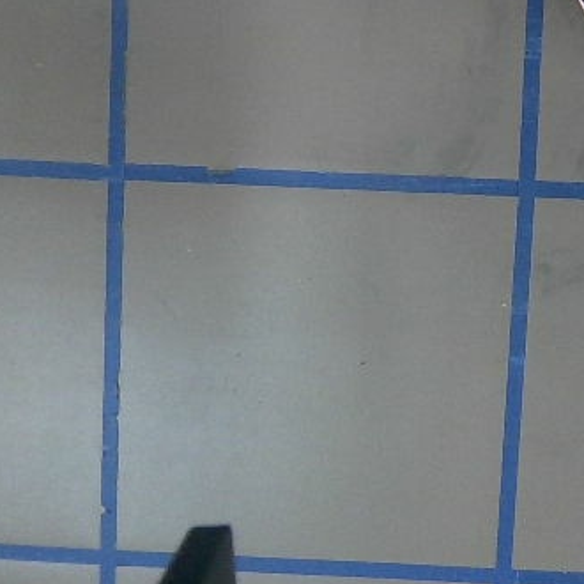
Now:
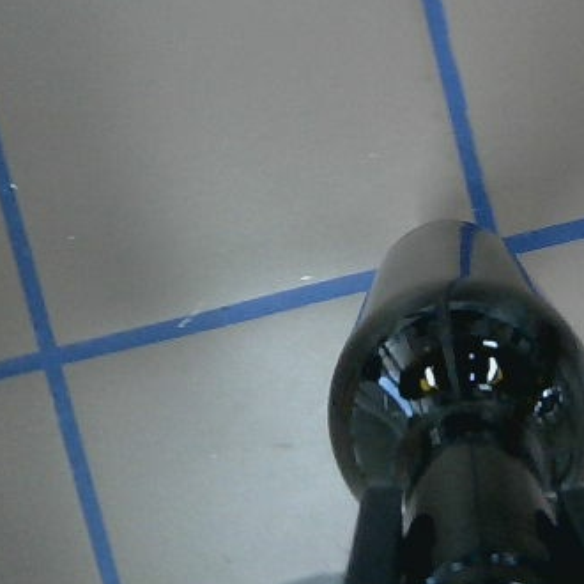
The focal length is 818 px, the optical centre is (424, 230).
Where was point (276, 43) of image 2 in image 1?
out of view
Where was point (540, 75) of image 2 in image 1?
[193, 40]
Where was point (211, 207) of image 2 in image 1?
out of view
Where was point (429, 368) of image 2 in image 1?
out of view
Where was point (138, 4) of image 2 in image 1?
out of view
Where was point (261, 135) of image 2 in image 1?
out of view
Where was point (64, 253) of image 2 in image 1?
out of view
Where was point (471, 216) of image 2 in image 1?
[107, 139]
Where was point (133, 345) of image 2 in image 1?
out of view
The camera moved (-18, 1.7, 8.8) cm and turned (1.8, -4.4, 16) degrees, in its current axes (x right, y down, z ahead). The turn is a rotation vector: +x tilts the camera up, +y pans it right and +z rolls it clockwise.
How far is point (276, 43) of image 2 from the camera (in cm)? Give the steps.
Same point in image 1: out of view, so can't triangulate
Depth ≈ 41.5 cm
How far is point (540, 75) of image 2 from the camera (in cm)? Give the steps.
Same point in image 1: (193, 40)
Lens distortion: small
Corrected for the turn = (193, 40) rotated by (-1.8, 4.4, -16) degrees = (221, 131)
Parallax in x = 221 - 540 = -319 px
Pixels from centre = 221 - 424 = -203 px
Depth = (focal length · move right - pixels from centre · move ahead) / parallax = (818 · (-18) - (-203) · 8.8) / (-319) = (-14724 - (-1786.4)) / (-319) = -12937.6 / (-319) = 40.6 cm
